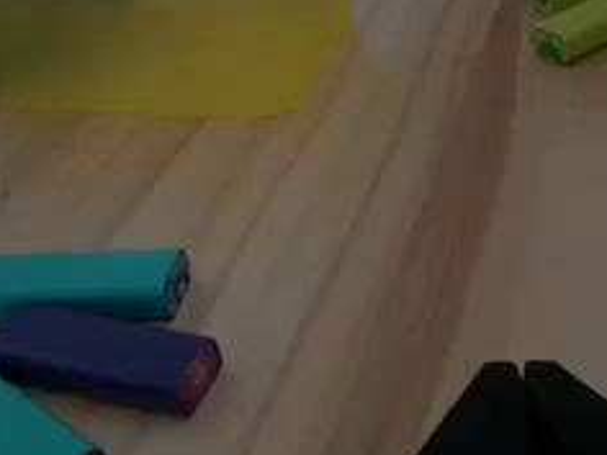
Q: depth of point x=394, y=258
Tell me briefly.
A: 29.8 cm.
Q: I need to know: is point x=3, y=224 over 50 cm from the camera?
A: No
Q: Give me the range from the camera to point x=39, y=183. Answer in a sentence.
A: It's about 38.3 cm away.
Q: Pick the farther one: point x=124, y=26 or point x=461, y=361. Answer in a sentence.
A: The more distant is point x=124, y=26.
